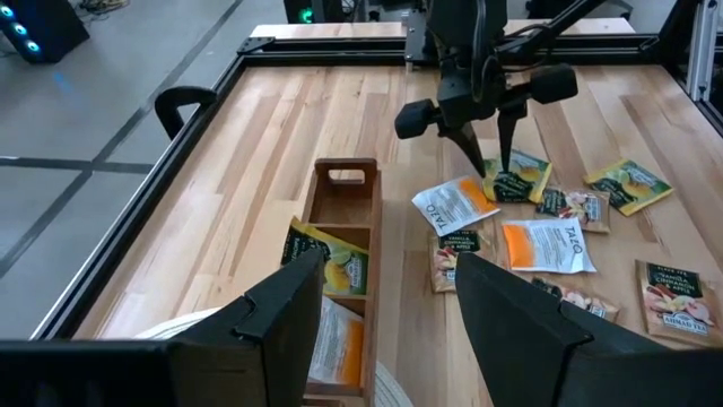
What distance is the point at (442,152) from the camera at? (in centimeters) Depth: 49.7 centimeters.
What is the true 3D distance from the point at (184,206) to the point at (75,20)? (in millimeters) Estimated: 3435 millimeters.
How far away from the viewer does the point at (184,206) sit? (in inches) I'd estimate 18.3 inches.
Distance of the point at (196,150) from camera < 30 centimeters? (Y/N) N
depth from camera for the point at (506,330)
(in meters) The point at (506,330) sits about 0.078 meters away.
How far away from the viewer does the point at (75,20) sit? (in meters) Somewhere near 2.829 meters.
